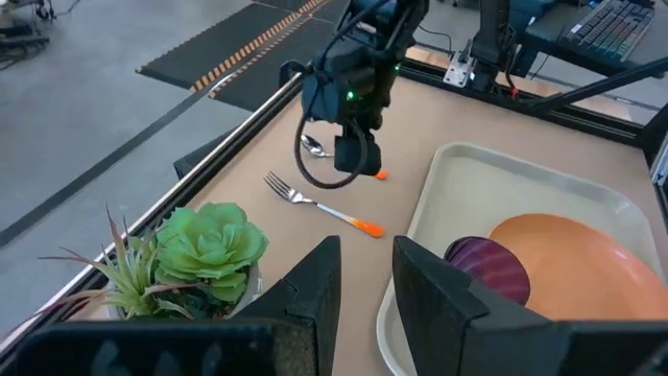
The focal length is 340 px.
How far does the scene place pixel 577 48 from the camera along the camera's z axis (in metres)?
0.846

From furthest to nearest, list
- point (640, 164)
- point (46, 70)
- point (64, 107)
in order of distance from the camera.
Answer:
point (46, 70) → point (64, 107) → point (640, 164)

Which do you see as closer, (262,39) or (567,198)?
(567,198)

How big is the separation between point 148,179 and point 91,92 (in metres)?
0.968

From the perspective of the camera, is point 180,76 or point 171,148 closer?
point 171,148

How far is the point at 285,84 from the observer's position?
0.761 meters

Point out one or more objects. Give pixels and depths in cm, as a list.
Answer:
- fork (317, 205): 53.6 cm

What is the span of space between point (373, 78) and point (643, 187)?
1.932ft

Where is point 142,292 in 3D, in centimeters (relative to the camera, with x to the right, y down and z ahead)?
(-14.7, 7.7, 25.4)

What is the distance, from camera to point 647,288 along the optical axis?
0.434m

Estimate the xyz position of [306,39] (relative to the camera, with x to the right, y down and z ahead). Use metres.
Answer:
(-0.246, -1.222, 2.710)

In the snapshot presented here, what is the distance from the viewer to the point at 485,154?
630mm

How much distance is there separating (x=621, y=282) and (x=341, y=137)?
428 mm

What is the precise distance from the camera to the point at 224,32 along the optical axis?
2.687 m

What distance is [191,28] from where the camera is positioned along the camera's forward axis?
2.764 metres

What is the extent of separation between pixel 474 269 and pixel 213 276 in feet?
0.794

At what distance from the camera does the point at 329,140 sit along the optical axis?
0.643 m

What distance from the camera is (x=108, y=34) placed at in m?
2.660
